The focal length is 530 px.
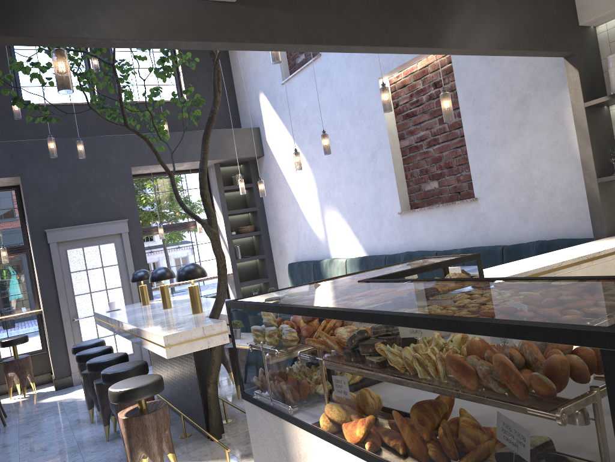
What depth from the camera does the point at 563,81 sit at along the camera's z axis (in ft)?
14.0

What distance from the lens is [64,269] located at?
754 cm

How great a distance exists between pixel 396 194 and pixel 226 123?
14.9 feet

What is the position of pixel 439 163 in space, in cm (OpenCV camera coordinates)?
(144, -78, 580)

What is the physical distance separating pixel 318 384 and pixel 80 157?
5926mm

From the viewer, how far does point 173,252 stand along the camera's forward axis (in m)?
9.07

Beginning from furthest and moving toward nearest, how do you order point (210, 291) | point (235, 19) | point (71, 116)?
1. point (210, 291)
2. point (71, 116)
3. point (235, 19)

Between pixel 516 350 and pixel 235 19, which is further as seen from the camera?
pixel 235 19

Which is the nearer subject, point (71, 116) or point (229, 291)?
point (71, 116)

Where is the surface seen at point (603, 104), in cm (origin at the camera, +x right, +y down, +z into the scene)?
(214, -95, 385)

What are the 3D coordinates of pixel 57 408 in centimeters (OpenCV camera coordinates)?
(-299, 206, 637)

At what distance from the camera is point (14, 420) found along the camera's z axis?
6.16 meters

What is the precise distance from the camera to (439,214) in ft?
18.7

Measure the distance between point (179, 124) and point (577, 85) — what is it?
6897 millimetres

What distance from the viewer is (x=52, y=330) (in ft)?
24.3

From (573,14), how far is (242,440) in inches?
161

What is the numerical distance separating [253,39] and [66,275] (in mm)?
6052

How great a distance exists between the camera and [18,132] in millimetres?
8066

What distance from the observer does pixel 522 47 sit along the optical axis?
11.7 ft

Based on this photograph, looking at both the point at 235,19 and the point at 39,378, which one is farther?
the point at 39,378

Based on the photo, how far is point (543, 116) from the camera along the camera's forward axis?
4.46 metres

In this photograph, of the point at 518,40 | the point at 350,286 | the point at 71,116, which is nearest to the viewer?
the point at 350,286

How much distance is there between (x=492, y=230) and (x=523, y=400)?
4.32 metres
